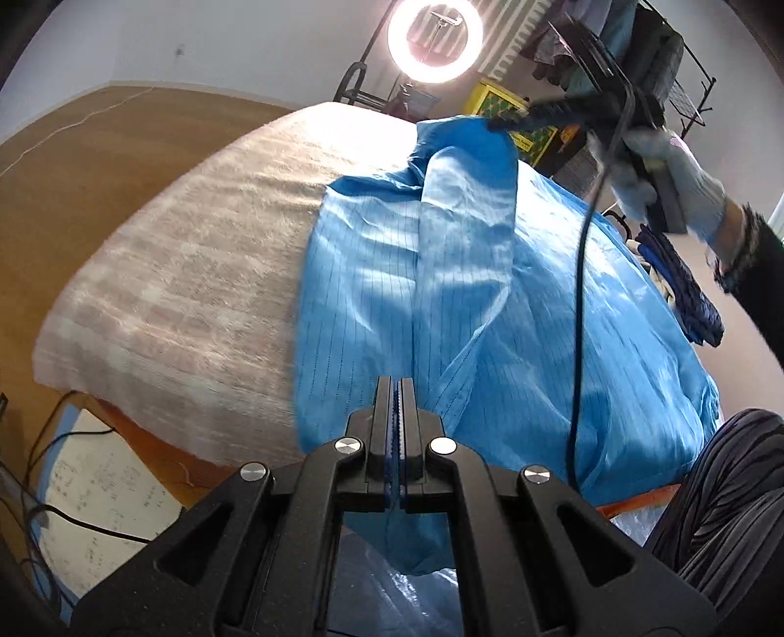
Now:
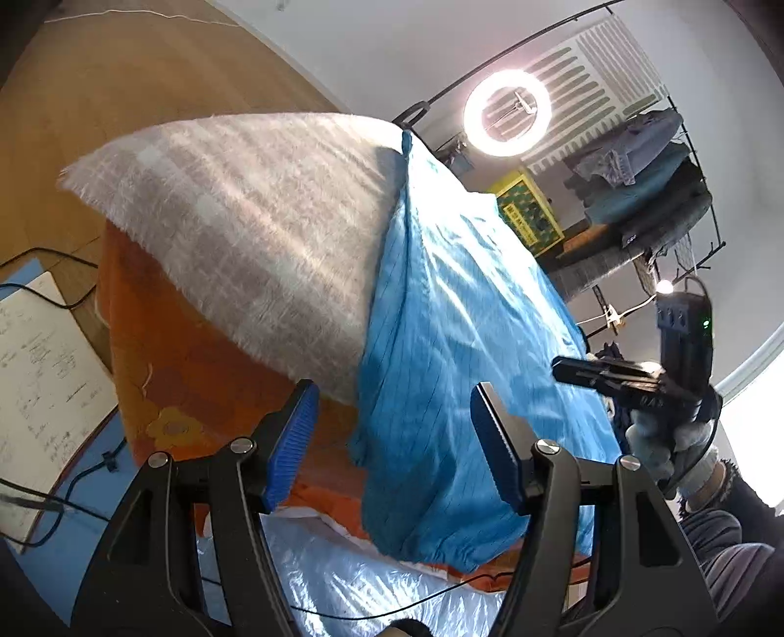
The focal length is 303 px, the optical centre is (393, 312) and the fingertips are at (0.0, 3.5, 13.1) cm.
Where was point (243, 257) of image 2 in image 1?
[158, 389]
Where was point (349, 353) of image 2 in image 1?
[286, 436]
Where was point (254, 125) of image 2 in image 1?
[145, 223]
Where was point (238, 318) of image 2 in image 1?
[185, 438]
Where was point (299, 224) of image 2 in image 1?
[201, 315]
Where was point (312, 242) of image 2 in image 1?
[218, 329]
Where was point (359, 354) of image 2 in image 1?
[296, 433]
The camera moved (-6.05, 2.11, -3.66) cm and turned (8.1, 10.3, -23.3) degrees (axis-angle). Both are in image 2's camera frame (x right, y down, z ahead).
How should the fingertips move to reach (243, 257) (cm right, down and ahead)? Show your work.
In image 1: (158, 389)
Lens distortion: too large to triangulate
Estimated depth ≈ 11.1 cm
Right of the camera ≈ -6.1 cm
Down from the camera ≈ -2.2 cm
Offset = (right, down, depth) − fingertips = (-6.1, -2.2, 11.1) − (0.0, 3.5, 13.1) = (-6.1, -5.7, -2.0) cm
Would the fingertips close on that exact spot? no
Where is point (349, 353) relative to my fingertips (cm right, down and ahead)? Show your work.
In image 1: (286, 436)
Lens distortion: too large to triangulate
Estimated depth ≈ 12.7 cm
Right of the camera = (x − centre x) × depth / focal length = (349 − 393) × 12.7 / 303 = -1.8 cm
Down from the camera = (y − centre y) × depth / focal length = (353 − 312) × 12.7 / 303 = 1.7 cm
Offset = (right, down, depth) − fingertips = (-1.8, 1.7, 12.7) − (0.0, 3.5, 13.1) = (-1.8, -1.8, -0.4) cm
Would the fingertips close on that exact spot? maybe
